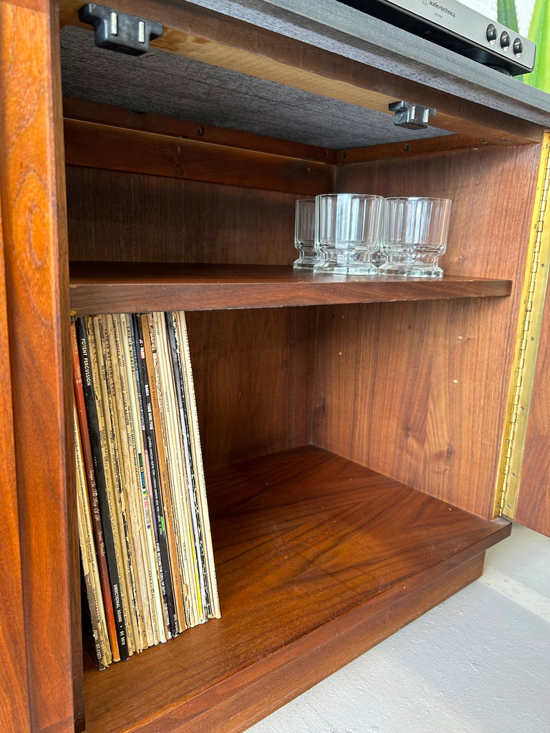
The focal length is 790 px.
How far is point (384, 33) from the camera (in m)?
0.62
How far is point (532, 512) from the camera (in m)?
0.88
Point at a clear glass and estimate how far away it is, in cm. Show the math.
Location: (415, 236)
Endpoints: (406, 276), (424, 198)
Apparent span = sqrt((424 - 406)^2 + (276 - 198)^2) = 80 px
Real span: about 9.0 cm
Depth = focal length * real span / apparent span = 790 * 9.0 / 80 = 88.9 cm
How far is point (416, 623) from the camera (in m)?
0.85
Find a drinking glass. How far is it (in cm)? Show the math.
Location: (348, 232)
Endpoints: (343, 274), (351, 194)
Apparent span = sqrt((351 - 343)^2 + (274 - 194)^2) = 80 px
Real span: about 8.6 cm
Depth = focal length * real span / apparent span = 790 * 8.6 / 80 = 84.9 cm
